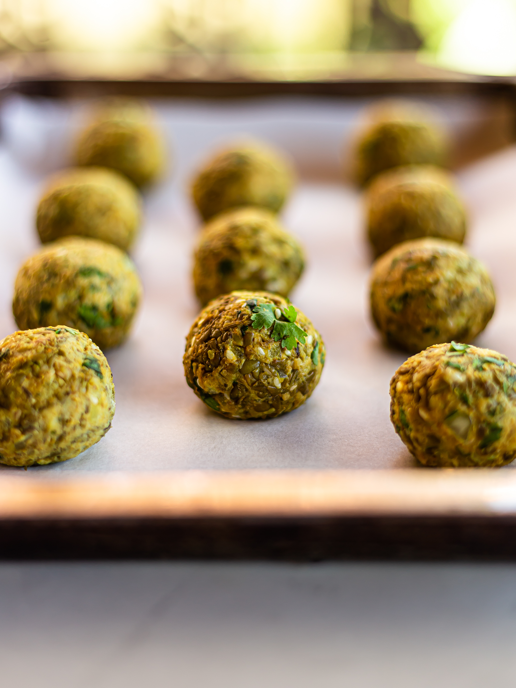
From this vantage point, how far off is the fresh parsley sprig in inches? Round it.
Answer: Roughly 13 inches from the viewpoint.
